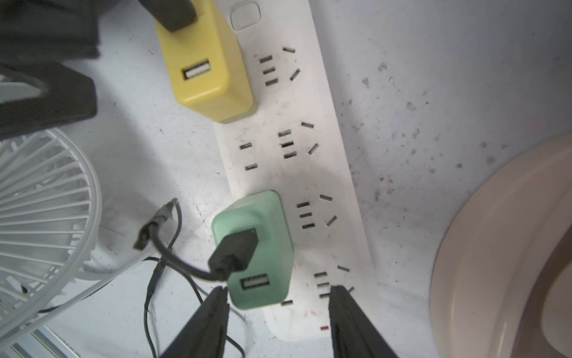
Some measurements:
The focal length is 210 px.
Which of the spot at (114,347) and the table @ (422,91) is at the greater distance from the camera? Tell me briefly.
The spot at (114,347) is more distant.
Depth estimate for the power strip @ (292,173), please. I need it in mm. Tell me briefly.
The depth is 136 mm.
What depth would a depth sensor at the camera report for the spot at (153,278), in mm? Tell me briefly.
About 170 mm from the camera.
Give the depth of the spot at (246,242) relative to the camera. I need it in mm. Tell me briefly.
Roughly 81 mm.
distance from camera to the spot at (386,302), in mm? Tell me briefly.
The camera is 151 mm from the spot at (386,302).
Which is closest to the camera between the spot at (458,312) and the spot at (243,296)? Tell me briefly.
The spot at (243,296) is nearer.
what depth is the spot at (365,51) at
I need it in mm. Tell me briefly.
About 139 mm.
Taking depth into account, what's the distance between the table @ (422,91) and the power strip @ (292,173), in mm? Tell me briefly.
Approximately 100 mm.
